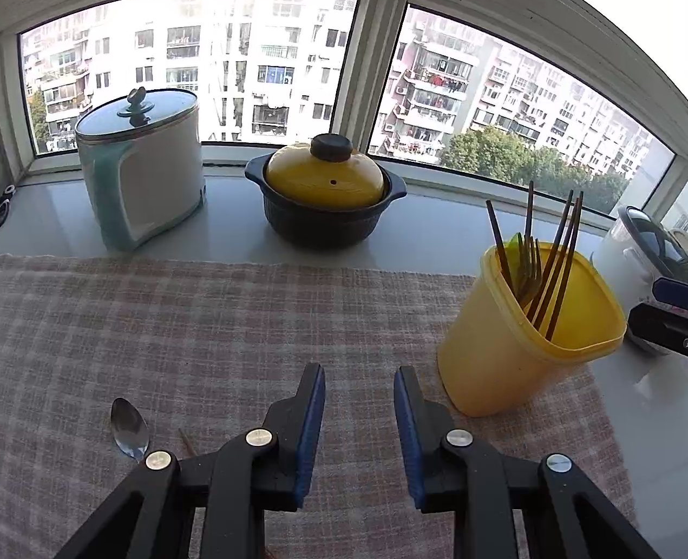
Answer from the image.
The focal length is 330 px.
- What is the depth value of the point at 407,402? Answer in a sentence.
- Looking through the camera, the point at 407,402 is about 9.3 cm away.
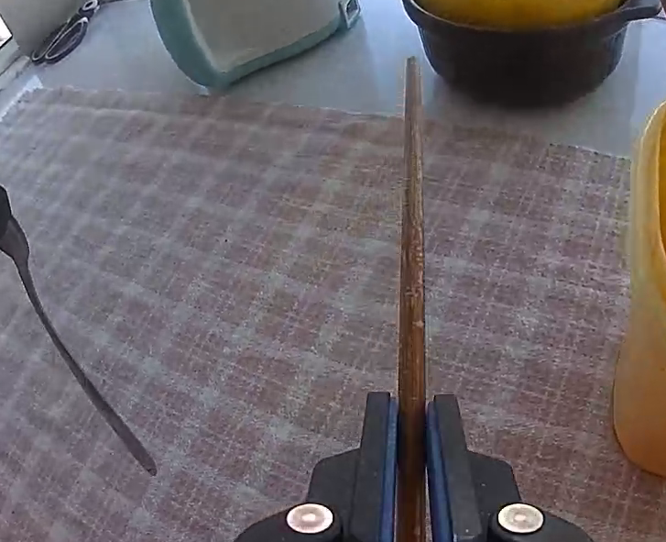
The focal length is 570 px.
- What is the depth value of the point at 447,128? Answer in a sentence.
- Looking through the camera, the point at 447,128 is about 36.9 cm away.
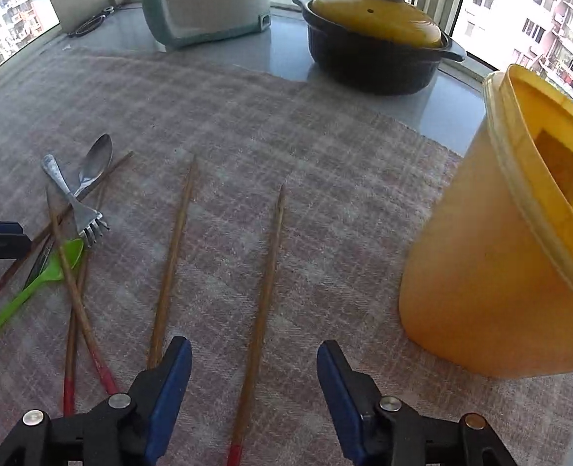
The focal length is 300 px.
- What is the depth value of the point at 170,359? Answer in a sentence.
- Looking through the camera, the point at 170,359 is about 8.8 cm away.
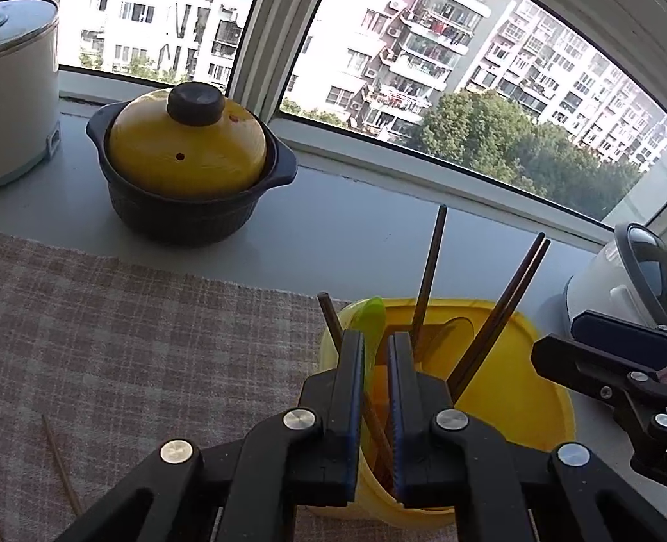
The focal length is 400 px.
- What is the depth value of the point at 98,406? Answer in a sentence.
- Looking through the camera, the point at 98,406 is about 23.3 cm away.
